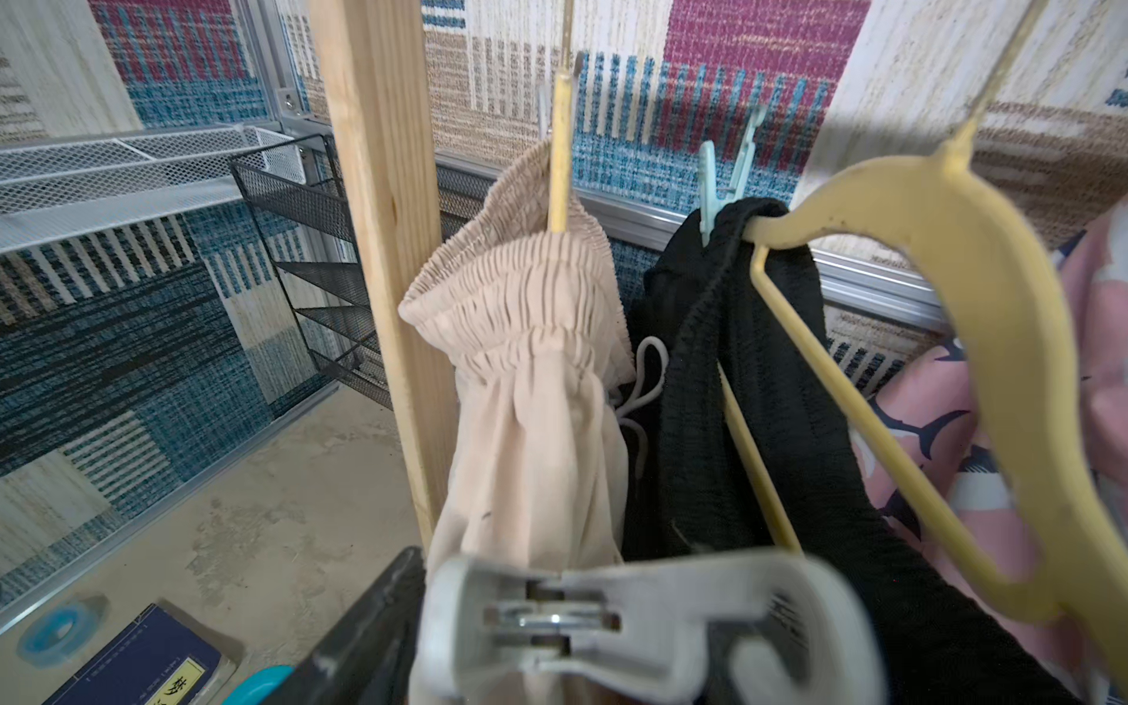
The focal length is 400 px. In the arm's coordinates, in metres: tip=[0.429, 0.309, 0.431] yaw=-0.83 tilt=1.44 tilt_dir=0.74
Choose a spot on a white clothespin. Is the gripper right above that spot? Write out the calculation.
White clothespin: at (746, 623)
Spot straight below the gripper: below the image
Gap right in the image: about 0.031 m
Gap up in the image: about -0.018 m, after correcting for the viewing angle (in raw pixels, the point is above the landing spot)
Image right, in the arm's axes = (cos(yaw), sin(yaw)) = (cos(-0.83), sin(-0.83)) = (0.675, -0.738)
Image up, in the arm's axes = (-sin(yaw), cos(yaw)) = (0.738, 0.675)
Move = gap right * image right + gap up * image up = 0.031 * (0.675, -0.738) + (-0.018) * (0.738, 0.675) = (0.008, -0.035) m
Target = tip + move = (0.429, 0.309) + (0.008, -0.035) = (0.437, 0.274) m
Distance to move = sqrt(0.008^2 + (-0.035)^2) = 0.036 m
Lined up (within 0.02 m)? 0.036 >= 0.02, so no
